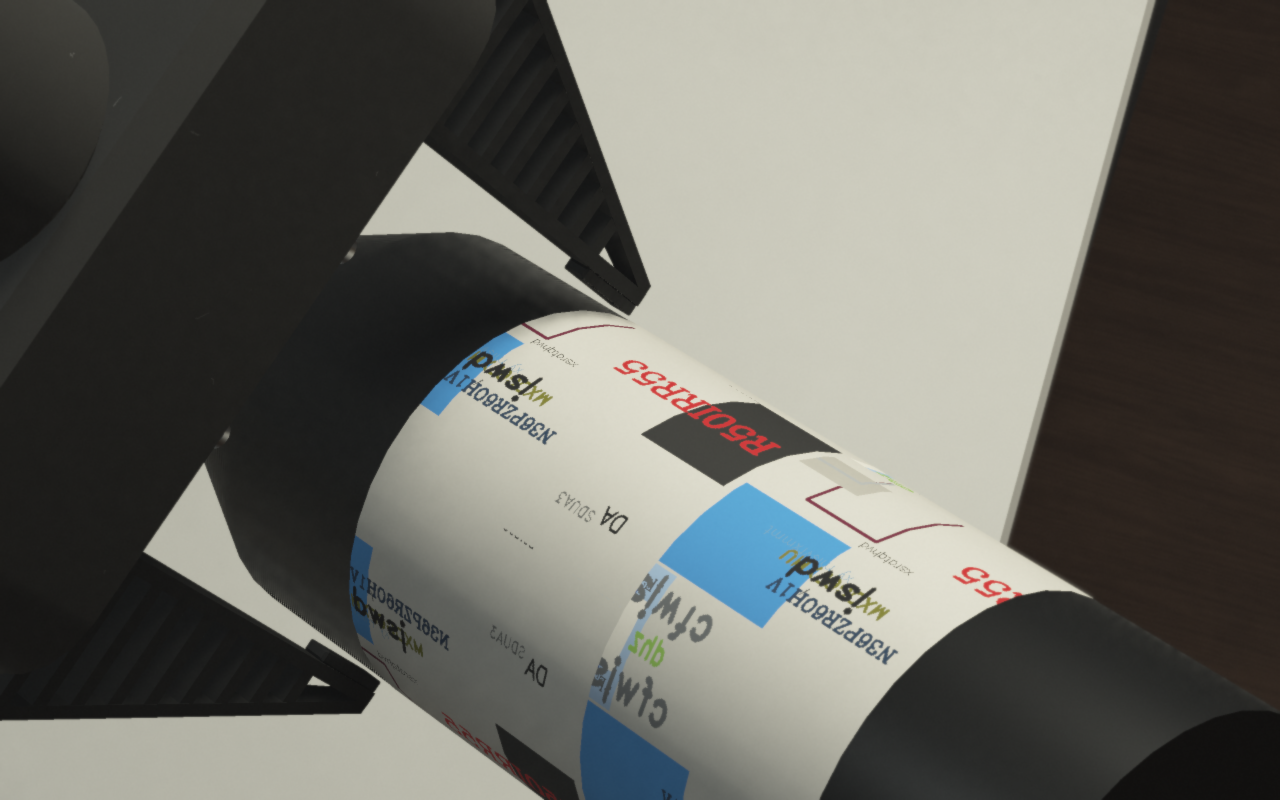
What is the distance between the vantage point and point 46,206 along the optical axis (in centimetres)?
53.1

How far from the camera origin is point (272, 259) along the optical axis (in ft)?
1.84

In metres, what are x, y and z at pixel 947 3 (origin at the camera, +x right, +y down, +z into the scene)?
(0.081, -0.105, 1.001)

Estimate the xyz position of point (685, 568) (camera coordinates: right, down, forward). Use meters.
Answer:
(0.007, 0.026, 0.589)

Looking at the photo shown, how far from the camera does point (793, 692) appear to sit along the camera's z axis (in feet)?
1.87

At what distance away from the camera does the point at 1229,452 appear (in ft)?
5.90

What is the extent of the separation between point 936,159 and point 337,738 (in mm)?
218

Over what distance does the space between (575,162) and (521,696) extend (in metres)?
0.09

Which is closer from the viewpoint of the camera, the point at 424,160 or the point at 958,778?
the point at 958,778

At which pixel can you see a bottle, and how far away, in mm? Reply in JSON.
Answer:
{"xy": [675, 569], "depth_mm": 590}

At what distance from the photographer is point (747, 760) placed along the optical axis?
571 millimetres

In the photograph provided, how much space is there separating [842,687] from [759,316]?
1.338 ft

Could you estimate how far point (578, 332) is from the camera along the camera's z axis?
2.095ft

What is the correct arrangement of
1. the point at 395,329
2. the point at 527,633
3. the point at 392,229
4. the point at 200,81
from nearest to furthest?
1. the point at 200,81
2. the point at 527,633
3. the point at 395,329
4. the point at 392,229

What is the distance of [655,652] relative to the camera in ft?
1.92

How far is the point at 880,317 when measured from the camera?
96.8 centimetres

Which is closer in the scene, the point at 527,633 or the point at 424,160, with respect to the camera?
the point at 527,633

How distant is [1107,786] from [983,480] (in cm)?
41.7
